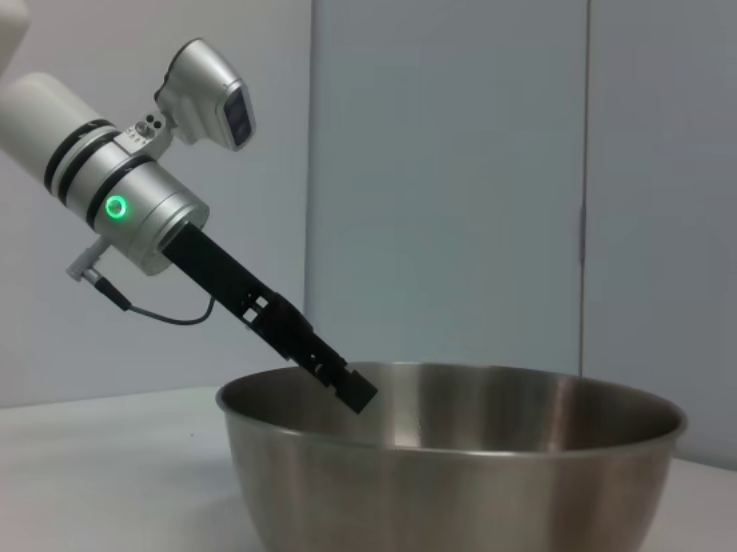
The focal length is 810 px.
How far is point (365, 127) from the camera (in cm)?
93.1
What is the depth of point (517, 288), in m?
0.774
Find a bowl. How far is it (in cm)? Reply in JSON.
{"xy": [479, 483], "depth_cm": 29.5}
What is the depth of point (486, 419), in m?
0.464
